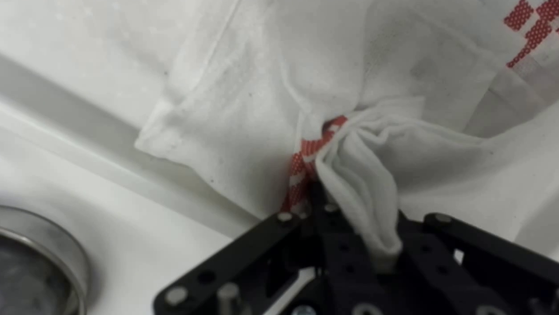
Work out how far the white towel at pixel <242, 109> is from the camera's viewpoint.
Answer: approximately 0.161 m
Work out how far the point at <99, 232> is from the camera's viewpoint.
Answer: approximately 0.185 m
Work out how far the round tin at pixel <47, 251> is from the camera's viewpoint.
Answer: approximately 0.160 m
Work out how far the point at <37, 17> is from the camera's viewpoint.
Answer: approximately 0.141 m
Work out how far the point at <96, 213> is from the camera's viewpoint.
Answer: approximately 0.180 m
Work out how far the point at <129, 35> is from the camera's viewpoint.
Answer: approximately 0.147 m
